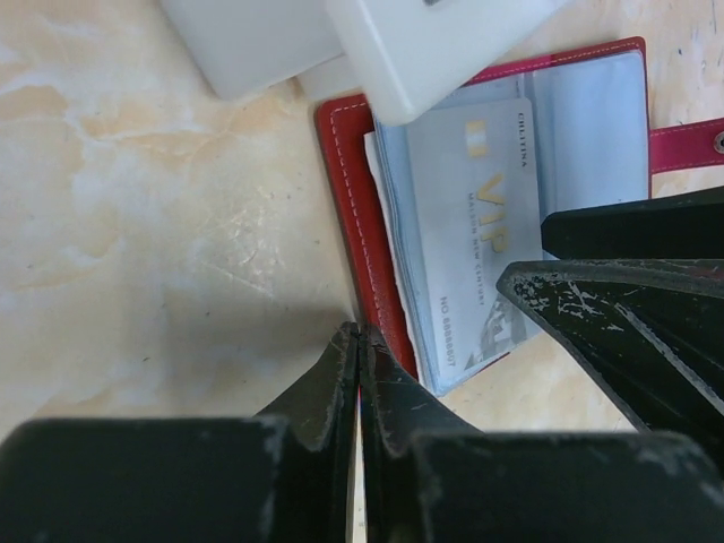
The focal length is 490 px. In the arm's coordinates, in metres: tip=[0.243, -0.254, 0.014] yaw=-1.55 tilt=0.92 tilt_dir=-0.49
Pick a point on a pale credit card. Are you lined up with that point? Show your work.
Pale credit card: pixel (471, 140)
Spot straight below the gripper: (348, 331)
Error right in the image ~ 0.037 m
Error up in the image ~ 0.060 m
Image right, in the arm's axes = (cos(yaw), sin(yaw)) = (cos(-1.55), sin(-1.55)) = (0.021, -1.000)
Image up, in the arm's axes = (-sin(yaw), cos(yaw)) = (1.000, 0.021)
Move = error right * image right + error up * image up = 0.037 * (0.021, -1.000) + 0.060 * (1.000, 0.021) = (0.061, -0.036) m
Target = tip + move = (0.243, -0.254) + (0.061, -0.036) = (0.304, -0.290) m
Length of the move = sqrt(0.061**2 + (-0.036)**2) = 0.071 m
Lined up (within 0.02 m)? 0.071 >= 0.02, so no
